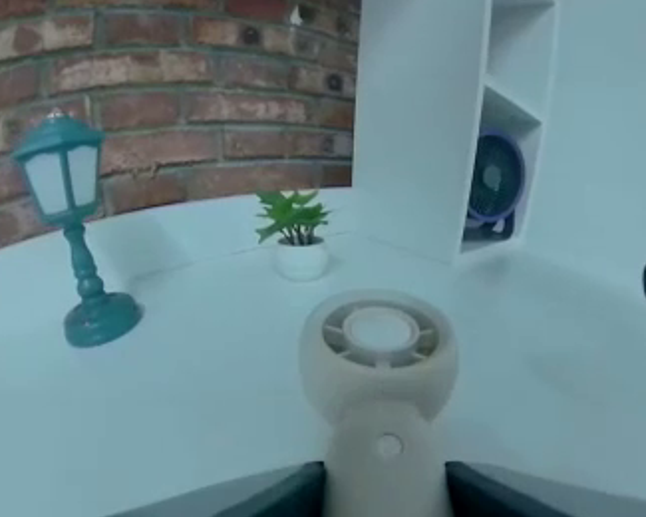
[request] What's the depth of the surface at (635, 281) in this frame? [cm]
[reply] 39.0 cm, roughly.
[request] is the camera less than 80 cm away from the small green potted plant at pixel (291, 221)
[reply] yes
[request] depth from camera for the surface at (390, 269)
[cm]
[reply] 38.7 cm from the camera.
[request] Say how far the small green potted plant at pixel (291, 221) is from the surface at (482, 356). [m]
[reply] Roughly 0.238 m.
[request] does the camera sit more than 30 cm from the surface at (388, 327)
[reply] no
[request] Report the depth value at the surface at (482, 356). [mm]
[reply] The surface at (482, 356) sits about 212 mm away.
